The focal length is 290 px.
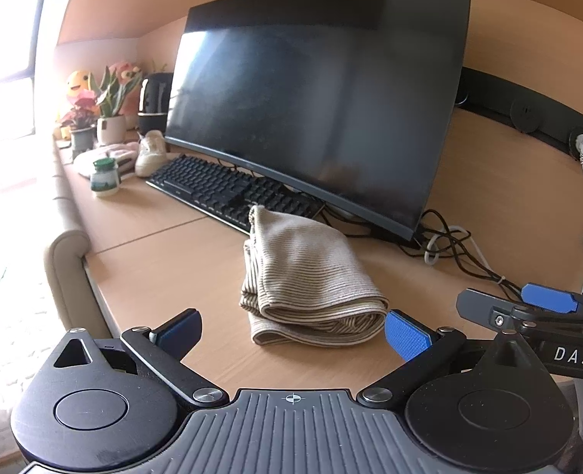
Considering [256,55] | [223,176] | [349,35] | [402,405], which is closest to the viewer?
[402,405]

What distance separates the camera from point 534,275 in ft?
1.339

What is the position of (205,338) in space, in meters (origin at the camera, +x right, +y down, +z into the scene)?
(-0.096, 0.112, 0.299)

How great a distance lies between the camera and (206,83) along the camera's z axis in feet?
1.900

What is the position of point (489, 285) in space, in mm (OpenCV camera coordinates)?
(376, 88, 451)

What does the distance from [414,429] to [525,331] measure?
3.81 inches

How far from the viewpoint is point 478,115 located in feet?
1.365

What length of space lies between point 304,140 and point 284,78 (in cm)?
12.3

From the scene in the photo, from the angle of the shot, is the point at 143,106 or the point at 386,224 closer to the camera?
the point at 386,224

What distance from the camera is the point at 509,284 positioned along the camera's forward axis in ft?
1.423

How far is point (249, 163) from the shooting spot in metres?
0.555

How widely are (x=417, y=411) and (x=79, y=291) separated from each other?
19.95 inches

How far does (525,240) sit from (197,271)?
574 mm

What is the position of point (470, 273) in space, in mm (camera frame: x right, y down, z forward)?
(329, 64, 456)

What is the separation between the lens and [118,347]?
0.082 m

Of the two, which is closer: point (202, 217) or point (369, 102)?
point (369, 102)

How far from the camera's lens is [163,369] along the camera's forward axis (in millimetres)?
70

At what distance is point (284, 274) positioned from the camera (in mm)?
314

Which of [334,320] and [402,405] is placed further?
[334,320]

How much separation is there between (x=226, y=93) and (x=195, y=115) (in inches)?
4.82

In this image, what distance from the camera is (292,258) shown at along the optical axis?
0.338 meters

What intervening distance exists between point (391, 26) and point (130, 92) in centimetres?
109.8

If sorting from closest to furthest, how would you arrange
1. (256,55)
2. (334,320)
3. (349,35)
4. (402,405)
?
(402,405) → (334,320) → (349,35) → (256,55)
